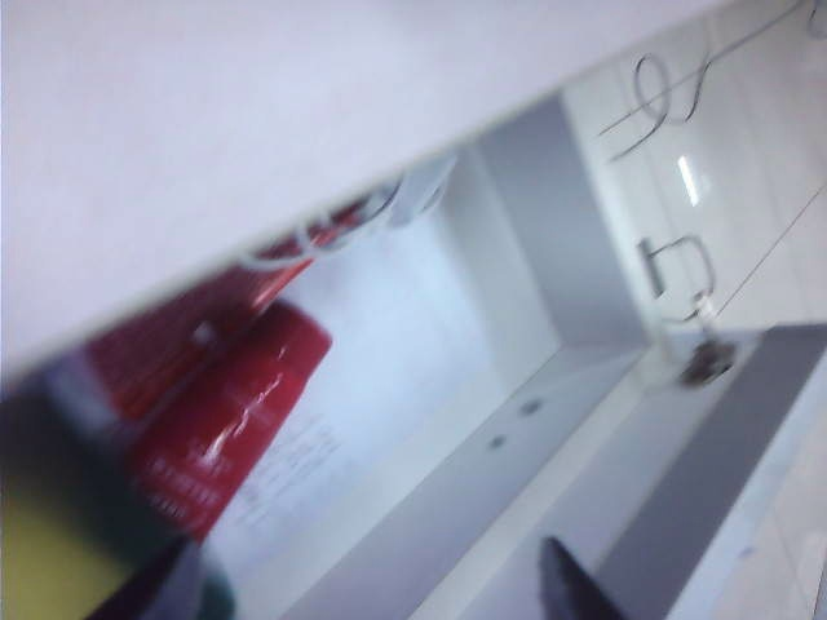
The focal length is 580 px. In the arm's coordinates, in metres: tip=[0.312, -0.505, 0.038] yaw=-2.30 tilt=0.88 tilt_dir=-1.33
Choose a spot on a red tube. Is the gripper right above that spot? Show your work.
Red tube: at (225, 420)
Spot straight below the gripper: (165, 471)
Gap right in the image: about 0.018 m
Gap up in the image: about 0.019 m
Image right, in the arm's axes = (cos(yaw), sin(yaw)) = (cos(-2.30), sin(-2.30)) = (-0.666, -0.746)
Image up, in the arm's axes = (-sin(yaw), cos(yaw)) = (0.746, -0.666)
Move = gap right * image right + gap up * image up = 0.018 * (-0.666, -0.746) + 0.019 * (0.746, -0.666) = (0.002, -0.026) m
Target = tip + move = (0.312, -0.505) + (0.002, -0.026) = (0.314, -0.531) m
Distance to move = sqrt(0.002^2 + (-0.026)^2) = 0.026 m
Lined up (within 0.02 m)? 0.026 >= 0.02, so no
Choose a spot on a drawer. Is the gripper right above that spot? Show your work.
Drawer: at (543, 425)
Spot straight below the gripper: (165, 471)
Gap right in the image: about 0.186 m
Gap up in the image: about 0.020 m
Image right, in the arm's axes = (cos(yaw), sin(yaw)) = (cos(-2.30), sin(-2.30)) = (-0.666, -0.746)
Image up, in the arm's axes = (-sin(yaw), cos(yaw)) = (0.746, -0.666)
Move = gap right * image right + gap up * image up = 0.186 * (-0.666, -0.746) + 0.020 * (0.746, -0.666) = (-0.109, -0.152) m
Target = tip + move = (0.312, -0.505) + (-0.109, -0.152) = (0.203, -0.657) m
Distance to move = sqrt((-0.109)^2 + (-0.152)^2) = 0.187 m
Lined up (within 0.02 m)? 0.187 >= 0.02, so no
